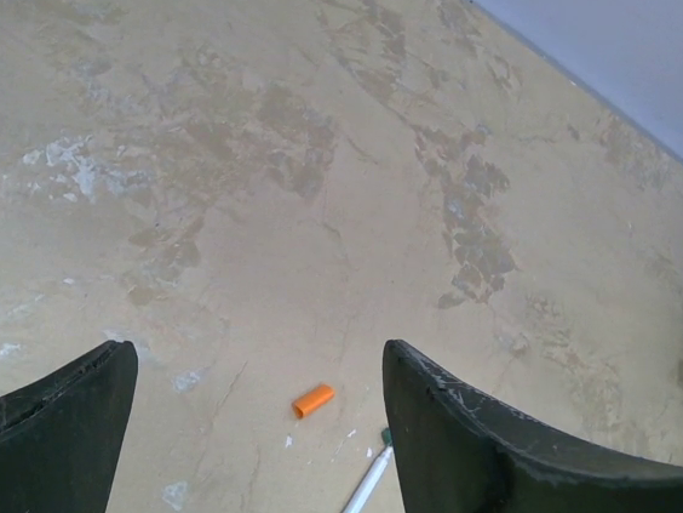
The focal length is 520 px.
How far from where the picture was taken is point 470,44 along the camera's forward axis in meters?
0.564

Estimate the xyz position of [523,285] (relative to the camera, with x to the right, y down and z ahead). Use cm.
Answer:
(17.9, 2.9, 54.0)

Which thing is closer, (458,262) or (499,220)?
(458,262)

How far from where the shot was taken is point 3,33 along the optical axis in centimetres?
30.2

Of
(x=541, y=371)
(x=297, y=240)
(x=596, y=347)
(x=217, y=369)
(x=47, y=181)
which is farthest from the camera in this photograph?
(x=596, y=347)

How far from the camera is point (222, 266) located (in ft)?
1.175

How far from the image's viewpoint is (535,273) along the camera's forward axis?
553mm

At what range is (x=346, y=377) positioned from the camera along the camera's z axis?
15.77 inches

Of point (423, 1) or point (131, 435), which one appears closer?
point (131, 435)

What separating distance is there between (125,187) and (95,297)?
0.075 metres

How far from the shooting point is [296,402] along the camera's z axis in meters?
0.368

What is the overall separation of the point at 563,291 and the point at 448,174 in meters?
0.187

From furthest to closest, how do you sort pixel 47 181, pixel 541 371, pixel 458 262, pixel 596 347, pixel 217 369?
pixel 596 347 > pixel 541 371 > pixel 458 262 > pixel 217 369 > pixel 47 181

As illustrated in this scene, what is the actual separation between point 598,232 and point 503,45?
0.238 m

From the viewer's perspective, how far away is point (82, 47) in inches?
12.97

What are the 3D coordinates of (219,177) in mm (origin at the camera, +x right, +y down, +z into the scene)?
(-88, -57, 370)

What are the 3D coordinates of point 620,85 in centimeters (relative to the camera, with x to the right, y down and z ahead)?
(35.2, -21.7, 70.3)

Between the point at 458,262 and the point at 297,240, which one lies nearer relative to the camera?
the point at 297,240

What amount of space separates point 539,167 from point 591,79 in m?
0.186

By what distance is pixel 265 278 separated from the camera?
1.236 ft

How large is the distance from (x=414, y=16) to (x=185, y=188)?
12.20 inches

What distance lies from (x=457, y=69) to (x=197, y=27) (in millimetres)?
276

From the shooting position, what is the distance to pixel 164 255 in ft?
1.101
